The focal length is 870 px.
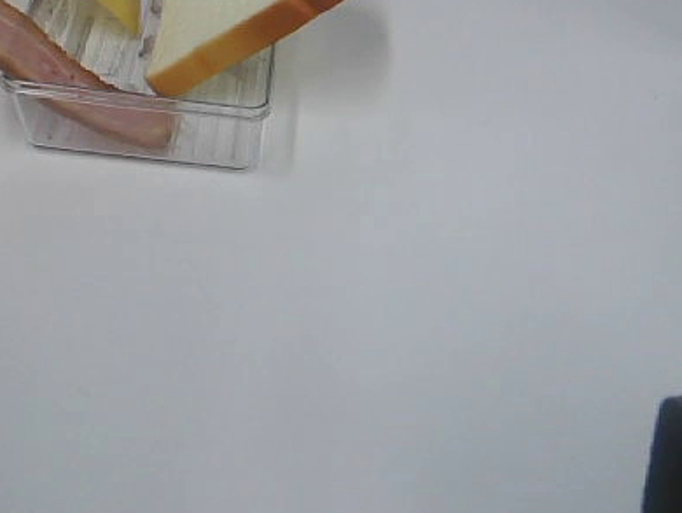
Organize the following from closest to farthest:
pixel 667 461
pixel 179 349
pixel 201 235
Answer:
pixel 667 461, pixel 179 349, pixel 201 235

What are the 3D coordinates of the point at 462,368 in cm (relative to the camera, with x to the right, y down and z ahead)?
(5.5, 5.0, 39.8)

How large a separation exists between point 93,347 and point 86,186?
96 millimetres

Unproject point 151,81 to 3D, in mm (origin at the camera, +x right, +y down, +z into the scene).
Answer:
(-101, -93, 461)

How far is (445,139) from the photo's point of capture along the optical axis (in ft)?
1.599

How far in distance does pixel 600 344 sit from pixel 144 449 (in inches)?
8.36

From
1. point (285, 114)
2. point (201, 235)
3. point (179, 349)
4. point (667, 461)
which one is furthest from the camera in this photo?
point (285, 114)

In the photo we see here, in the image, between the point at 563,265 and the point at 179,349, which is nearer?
the point at 179,349

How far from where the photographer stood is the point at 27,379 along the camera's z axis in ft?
1.216

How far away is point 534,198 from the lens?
0.466 m

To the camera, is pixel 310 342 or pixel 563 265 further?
pixel 563 265

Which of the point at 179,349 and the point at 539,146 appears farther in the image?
the point at 539,146

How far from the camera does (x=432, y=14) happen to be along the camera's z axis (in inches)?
21.77

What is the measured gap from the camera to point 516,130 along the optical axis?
497mm

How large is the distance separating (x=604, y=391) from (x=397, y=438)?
0.322ft

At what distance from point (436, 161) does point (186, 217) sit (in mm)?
140

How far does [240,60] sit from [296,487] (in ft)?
0.714

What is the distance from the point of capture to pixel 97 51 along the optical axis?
19.46 inches

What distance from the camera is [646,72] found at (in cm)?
54.0

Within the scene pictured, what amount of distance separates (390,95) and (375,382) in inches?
7.43

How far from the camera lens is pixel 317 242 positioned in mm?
433

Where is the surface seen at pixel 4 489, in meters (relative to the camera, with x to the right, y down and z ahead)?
(-0.132, 0.091, 0.342)

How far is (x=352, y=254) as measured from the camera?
0.431 m
